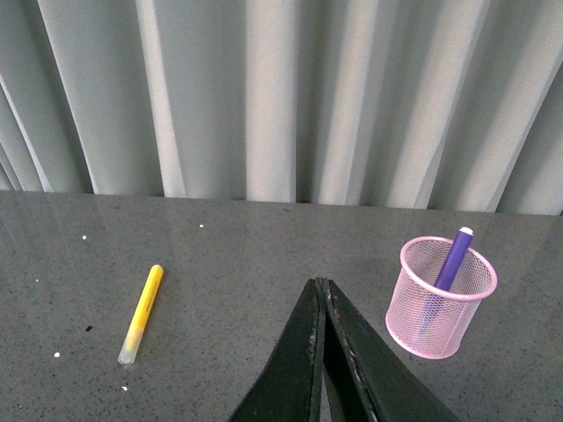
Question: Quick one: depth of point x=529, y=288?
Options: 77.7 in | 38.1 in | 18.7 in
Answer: 18.7 in

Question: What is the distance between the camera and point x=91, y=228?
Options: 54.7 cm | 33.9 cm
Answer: 54.7 cm

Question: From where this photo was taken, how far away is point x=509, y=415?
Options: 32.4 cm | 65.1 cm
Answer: 32.4 cm

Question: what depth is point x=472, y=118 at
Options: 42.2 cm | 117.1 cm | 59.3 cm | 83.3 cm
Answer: 59.3 cm

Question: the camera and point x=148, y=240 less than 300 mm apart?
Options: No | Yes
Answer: No

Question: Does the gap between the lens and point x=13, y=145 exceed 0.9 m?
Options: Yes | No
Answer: No

